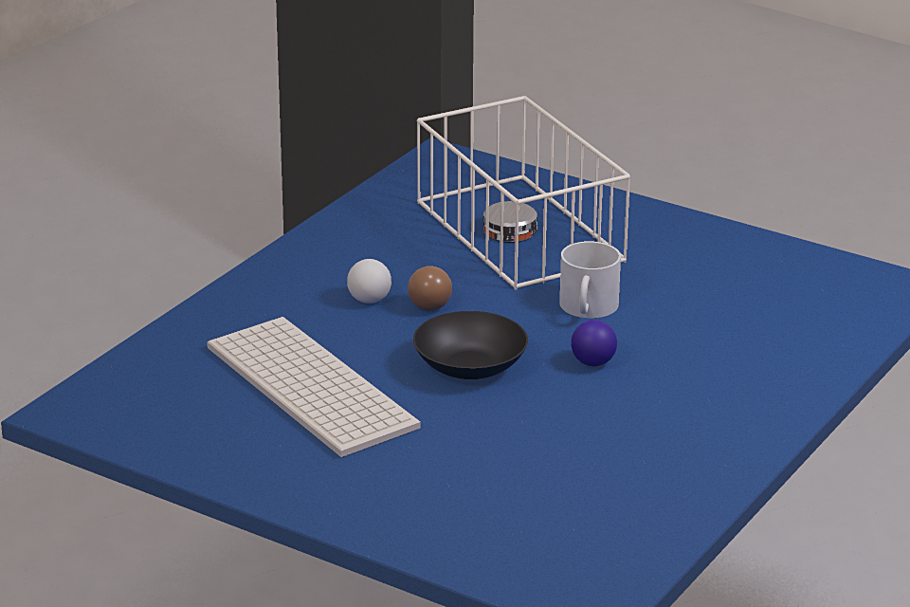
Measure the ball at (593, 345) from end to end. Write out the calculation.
Real size: about 6.5 cm
Endpoints: (593, 320), (593, 365)
Apparent size = 365 - 320 = 45 px
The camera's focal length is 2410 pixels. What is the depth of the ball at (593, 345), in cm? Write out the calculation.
Distance from the camera = focal length * real size / apparent size = 2410 * 6.5 / 45 = 348.1 cm
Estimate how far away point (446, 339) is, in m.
3.51
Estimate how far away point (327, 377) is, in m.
3.41
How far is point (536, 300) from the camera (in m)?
3.65
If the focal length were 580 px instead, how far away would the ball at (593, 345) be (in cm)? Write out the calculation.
Distance from the camera = focal length * real size / apparent size = 580 * 6.5 / 45 = 83.8 cm
